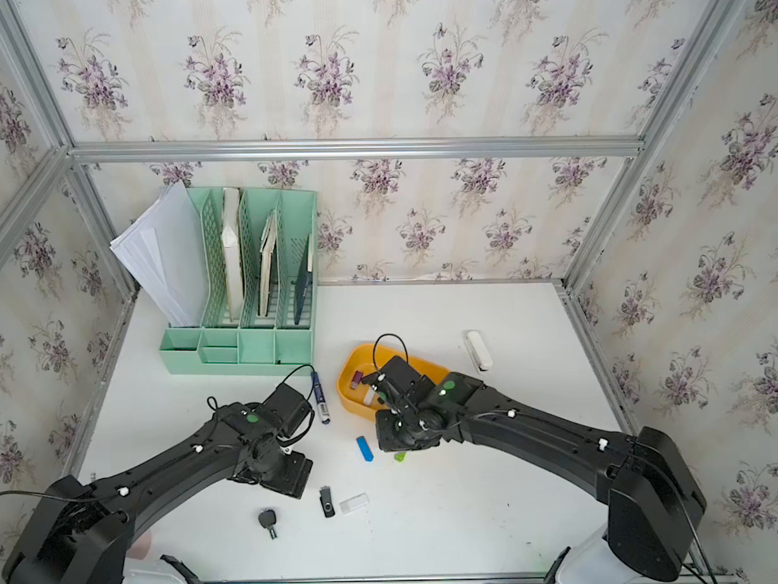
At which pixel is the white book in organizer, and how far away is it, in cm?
(235, 304), 107.5 cm
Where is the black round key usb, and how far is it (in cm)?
(266, 519), 81.5 cm
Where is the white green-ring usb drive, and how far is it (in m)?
(335, 470), 0.907 m
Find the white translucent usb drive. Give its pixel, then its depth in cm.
(356, 501), 86.7 cm
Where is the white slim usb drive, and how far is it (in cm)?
(392, 493), 88.2 cm
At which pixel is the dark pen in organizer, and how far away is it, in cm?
(297, 313), 112.2 cm
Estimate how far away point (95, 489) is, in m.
0.452
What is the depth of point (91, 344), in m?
1.088
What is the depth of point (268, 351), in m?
1.042
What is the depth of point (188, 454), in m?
0.523
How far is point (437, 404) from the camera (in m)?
0.589
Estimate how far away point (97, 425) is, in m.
0.975
